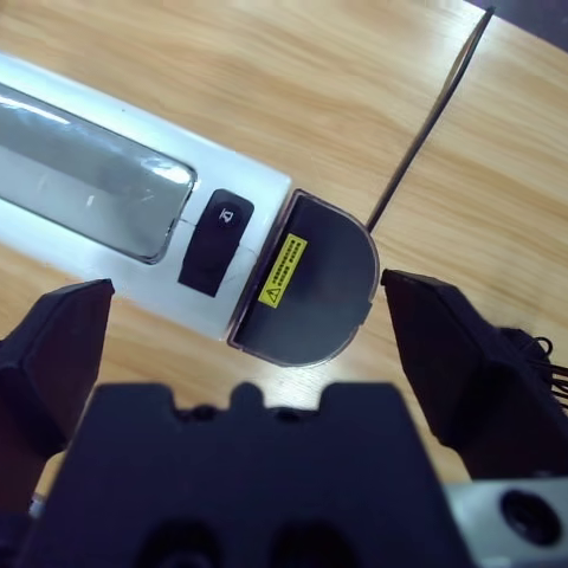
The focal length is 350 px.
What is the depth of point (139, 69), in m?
0.378
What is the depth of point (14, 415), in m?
0.077
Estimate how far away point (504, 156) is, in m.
0.369
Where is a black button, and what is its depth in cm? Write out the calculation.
Position in the image: (224, 221)
Opposite edges: (194, 287), (235, 194)
Apparent span = √((235 - 194)² + (287 - 194)²) = 102 px
Actual span ≈ 4.7 cm
Depth = focal length × actual span / apparent span = 350 × 4.7 / 102 = 16.1 cm
